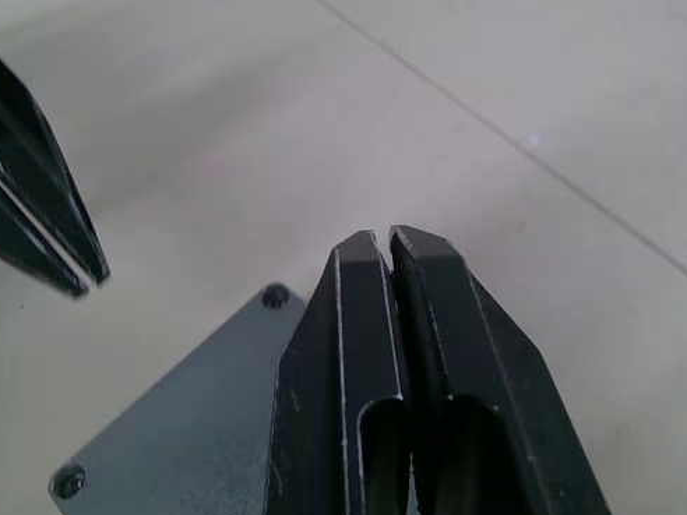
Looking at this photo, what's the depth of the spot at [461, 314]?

It's roughly 6.9 centimeters from the lens.

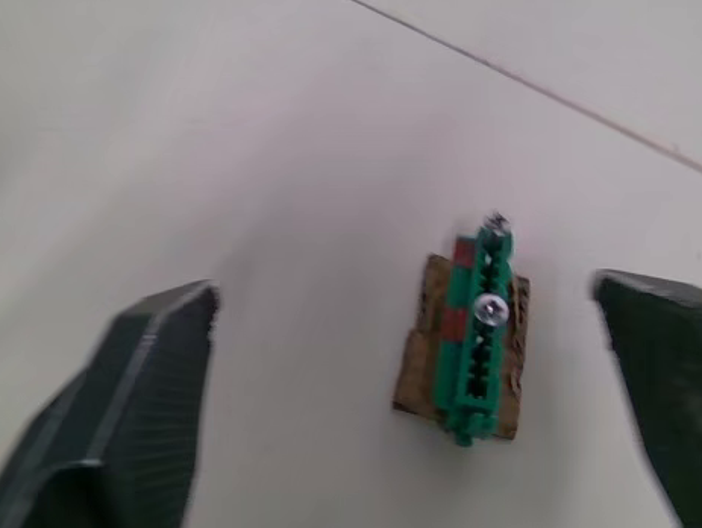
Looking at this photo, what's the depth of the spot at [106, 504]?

It's roughly 6.0 centimeters from the lens.

